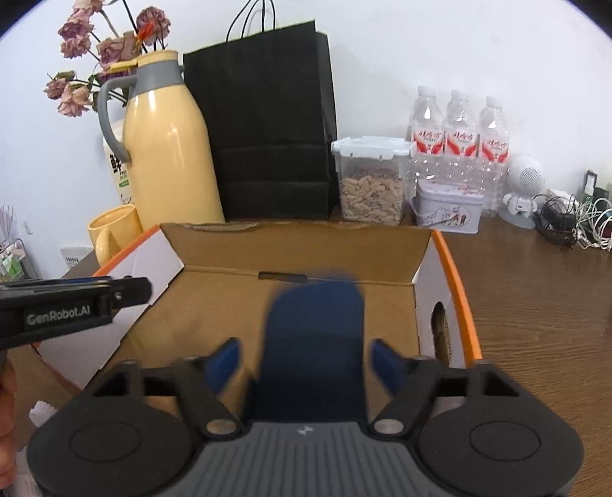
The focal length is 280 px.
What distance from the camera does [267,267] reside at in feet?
1.075

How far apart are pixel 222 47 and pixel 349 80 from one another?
0.758ft

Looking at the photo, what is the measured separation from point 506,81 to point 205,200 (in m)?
0.575

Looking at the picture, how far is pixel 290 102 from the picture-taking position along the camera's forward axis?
37.1 cm

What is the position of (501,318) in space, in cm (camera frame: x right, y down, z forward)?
(20.2, 4.4, 24.3)

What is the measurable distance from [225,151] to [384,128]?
289mm

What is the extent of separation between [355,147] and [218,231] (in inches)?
8.71

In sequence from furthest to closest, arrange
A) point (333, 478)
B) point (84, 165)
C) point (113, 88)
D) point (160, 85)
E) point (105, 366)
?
1. point (84, 165)
2. point (160, 85)
3. point (113, 88)
4. point (105, 366)
5. point (333, 478)

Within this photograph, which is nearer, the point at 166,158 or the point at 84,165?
the point at 166,158

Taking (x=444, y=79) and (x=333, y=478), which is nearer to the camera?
(x=333, y=478)

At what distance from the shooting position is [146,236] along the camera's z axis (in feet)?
0.992

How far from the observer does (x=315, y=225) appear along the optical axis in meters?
0.282

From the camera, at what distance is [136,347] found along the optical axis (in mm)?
247

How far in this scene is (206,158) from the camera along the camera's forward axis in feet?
1.242

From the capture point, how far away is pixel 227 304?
0.295m

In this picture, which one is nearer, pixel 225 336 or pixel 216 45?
pixel 225 336

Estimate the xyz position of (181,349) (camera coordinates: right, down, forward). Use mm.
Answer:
(-119, 70, 246)

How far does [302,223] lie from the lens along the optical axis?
0.285 meters

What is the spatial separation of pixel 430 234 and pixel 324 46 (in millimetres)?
334

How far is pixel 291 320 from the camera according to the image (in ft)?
0.436

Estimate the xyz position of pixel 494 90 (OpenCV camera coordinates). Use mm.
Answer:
(341, -337, 348)

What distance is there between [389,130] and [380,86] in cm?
8.6

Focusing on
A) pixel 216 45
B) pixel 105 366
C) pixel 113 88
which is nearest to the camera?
pixel 105 366
